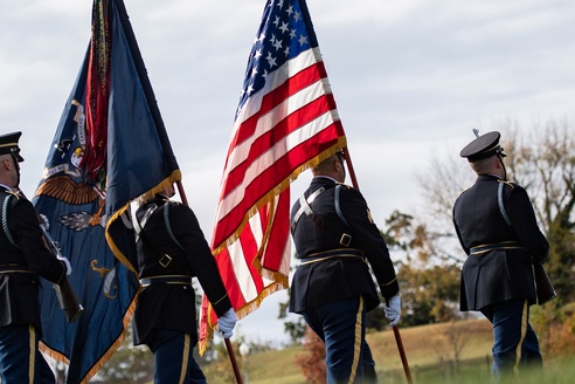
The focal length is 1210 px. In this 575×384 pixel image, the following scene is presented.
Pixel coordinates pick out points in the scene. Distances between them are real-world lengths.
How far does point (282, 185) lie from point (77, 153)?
6.09ft

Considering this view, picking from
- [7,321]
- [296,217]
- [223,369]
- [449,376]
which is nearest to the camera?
[449,376]

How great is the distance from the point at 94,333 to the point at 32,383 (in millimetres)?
1484

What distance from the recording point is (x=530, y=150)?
186 ft

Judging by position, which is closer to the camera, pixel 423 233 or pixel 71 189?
pixel 71 189

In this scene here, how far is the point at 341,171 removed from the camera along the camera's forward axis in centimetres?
1074

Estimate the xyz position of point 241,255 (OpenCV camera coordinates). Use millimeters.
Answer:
(-427, 589, 11177)

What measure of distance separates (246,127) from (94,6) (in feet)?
5.85

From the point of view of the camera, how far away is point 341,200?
10.0 m

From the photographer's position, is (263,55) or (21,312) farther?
(263,55)

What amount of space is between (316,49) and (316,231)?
2321 millimetres

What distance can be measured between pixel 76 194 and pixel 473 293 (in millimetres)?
3584

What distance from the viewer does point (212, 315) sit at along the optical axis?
33.1 ft

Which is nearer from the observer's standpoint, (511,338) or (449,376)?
(449,376)

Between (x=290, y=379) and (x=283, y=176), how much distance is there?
57056 millimetres

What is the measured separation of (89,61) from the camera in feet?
35.7

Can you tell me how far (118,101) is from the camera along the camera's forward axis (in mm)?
10547

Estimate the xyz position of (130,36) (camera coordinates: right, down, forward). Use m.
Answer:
(-1.43, -1.41, 10.99)

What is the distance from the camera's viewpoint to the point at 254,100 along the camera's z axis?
1137 centimetres

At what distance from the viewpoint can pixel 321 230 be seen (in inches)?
393

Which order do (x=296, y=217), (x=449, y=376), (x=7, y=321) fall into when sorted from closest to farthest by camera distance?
(x=449, y=376), (x=7, y=321), (x=296, y=217)

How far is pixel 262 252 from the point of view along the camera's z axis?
1110cm

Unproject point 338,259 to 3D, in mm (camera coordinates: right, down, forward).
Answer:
(414, 549, 9913)
